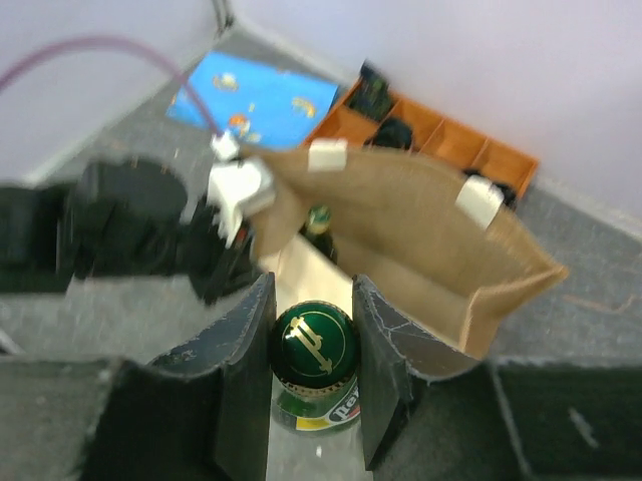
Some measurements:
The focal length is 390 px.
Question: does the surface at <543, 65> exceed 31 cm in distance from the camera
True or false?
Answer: True.

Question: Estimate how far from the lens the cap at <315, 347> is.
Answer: 11.2 cm.

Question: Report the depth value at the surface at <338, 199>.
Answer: 49.5 cm.

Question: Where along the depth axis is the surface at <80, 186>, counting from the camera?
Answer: 28.3 cm.

